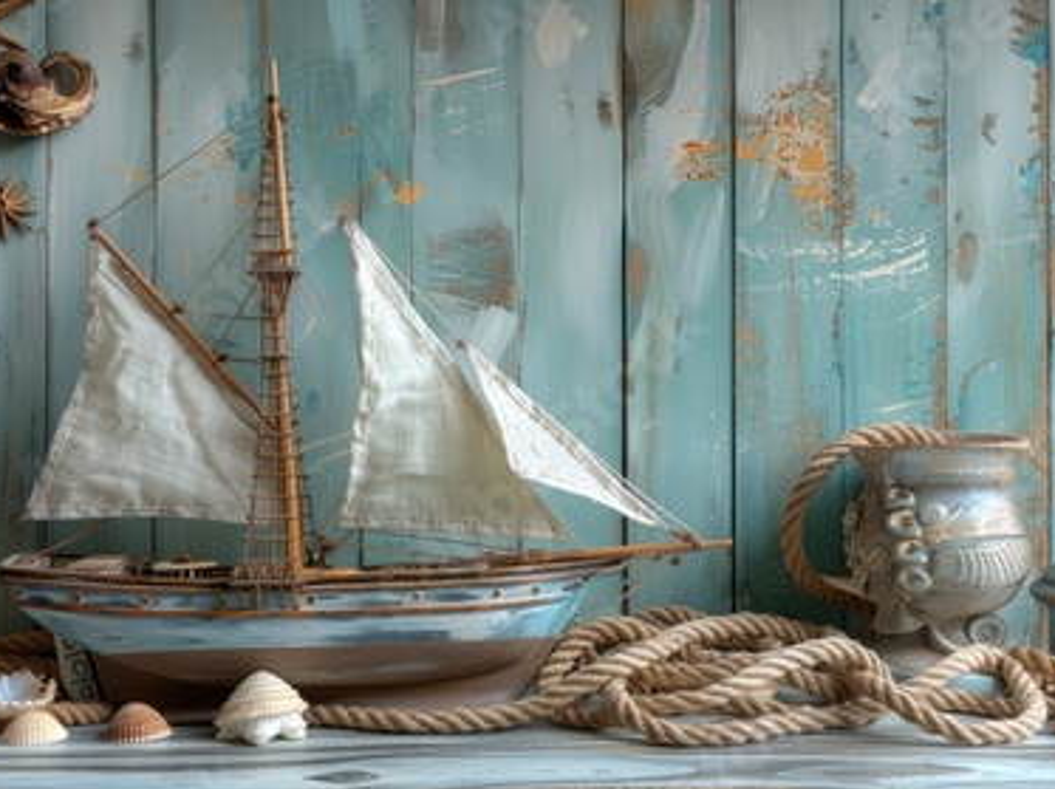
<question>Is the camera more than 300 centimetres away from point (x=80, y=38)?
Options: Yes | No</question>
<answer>No</answer>
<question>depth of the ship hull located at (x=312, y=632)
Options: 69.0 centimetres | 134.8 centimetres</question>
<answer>134.8 centimetres</answer>
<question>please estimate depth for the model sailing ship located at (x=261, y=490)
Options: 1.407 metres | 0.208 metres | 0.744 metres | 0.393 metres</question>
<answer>1.407 metres</answer>
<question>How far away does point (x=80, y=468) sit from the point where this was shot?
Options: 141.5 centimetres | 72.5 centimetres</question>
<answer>141.5 centimetres</answer>
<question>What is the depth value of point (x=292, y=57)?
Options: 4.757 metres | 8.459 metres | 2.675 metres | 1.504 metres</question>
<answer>1.504 metres</answer>
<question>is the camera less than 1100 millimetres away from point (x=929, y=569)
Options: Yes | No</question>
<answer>No</answer>
